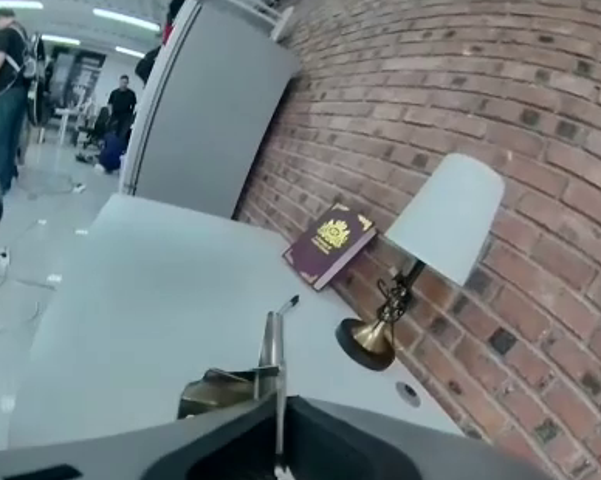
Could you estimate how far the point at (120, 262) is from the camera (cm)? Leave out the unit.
34.1
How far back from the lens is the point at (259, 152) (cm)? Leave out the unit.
128.3
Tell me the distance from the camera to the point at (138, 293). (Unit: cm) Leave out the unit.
30.0
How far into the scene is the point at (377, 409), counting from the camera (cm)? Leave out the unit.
28.7
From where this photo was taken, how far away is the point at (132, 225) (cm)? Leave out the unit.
47.8
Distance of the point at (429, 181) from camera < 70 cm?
Yes
